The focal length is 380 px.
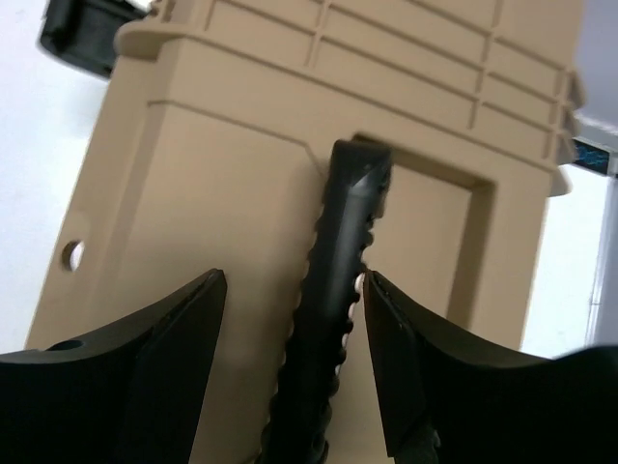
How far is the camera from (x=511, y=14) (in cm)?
18.8

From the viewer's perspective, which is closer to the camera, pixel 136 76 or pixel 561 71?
pixel 136 76

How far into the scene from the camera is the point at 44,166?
331 millimetres

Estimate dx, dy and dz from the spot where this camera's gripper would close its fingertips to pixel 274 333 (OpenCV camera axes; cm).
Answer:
(-0.8, 2.2, 0.4)

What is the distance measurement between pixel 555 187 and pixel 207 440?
226 mm

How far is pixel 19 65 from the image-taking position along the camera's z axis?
0.329 m

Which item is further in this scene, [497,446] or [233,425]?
[233,425]

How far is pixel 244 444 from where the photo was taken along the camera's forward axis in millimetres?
150

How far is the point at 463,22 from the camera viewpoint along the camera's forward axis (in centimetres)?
18.0

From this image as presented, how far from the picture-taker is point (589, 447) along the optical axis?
0.120ft

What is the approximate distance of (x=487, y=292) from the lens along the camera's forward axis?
18.6cm

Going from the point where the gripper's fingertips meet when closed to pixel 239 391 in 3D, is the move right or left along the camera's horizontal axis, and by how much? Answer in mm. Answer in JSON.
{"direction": "left", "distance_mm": 21}

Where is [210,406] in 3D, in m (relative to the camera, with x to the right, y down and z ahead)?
(-0.039, 0.066, 0.147)

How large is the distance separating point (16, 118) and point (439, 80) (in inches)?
13.87

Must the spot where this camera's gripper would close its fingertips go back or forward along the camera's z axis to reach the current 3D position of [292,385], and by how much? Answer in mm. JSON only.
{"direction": "back", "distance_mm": 33}

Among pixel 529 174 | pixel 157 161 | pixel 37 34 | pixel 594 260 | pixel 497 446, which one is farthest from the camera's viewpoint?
pixel 594 260

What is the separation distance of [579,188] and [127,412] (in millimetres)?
556

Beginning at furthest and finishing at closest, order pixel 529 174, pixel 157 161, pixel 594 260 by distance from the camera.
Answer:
pixel 594 260 → pixel 529 174 → pixel 157 161

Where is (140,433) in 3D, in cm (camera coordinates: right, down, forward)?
(-3.5, 4.0, 7.7)

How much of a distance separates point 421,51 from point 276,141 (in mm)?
83

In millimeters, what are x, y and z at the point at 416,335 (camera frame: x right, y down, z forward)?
(24, 22, 85)

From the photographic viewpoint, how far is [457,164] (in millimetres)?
180

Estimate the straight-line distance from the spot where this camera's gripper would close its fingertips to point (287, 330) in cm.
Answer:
2.2

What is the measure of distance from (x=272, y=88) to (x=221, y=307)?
0.091m

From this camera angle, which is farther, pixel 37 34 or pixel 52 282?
pixel 37 34

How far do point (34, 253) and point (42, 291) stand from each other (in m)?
0.193

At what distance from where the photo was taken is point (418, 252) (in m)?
0.190
